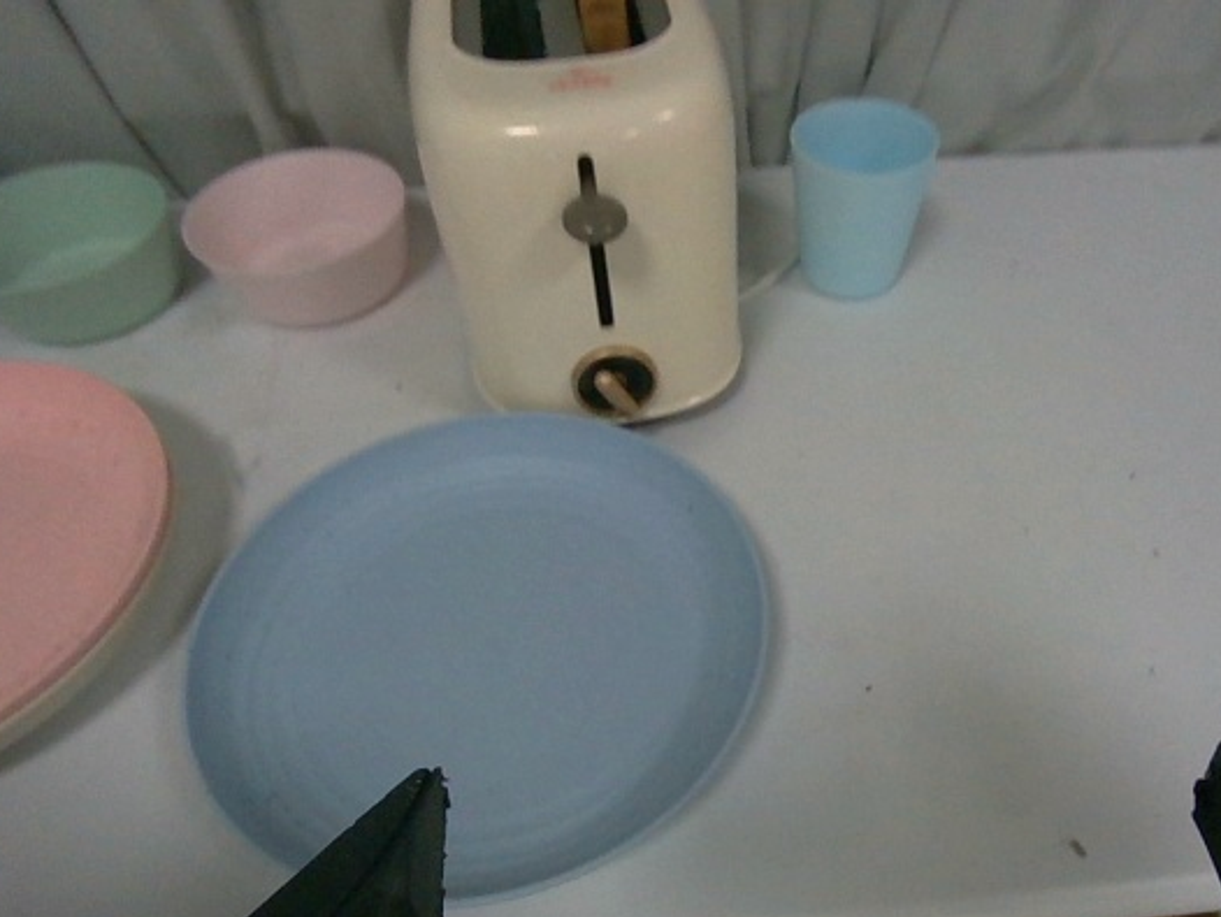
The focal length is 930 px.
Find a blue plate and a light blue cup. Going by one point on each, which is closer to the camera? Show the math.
Blue plate: at (509, 602), depth ≈ 39.5 cm
Light blue cup: at (860, 149), depth ≈ 50.6 cm
Depths: 39.5 < 50.6
Answer: blue plate
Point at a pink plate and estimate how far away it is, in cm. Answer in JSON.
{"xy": [66, 458], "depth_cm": 43.9}
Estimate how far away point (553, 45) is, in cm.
37.1
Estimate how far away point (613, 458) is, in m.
0.42
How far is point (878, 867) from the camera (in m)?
0.33
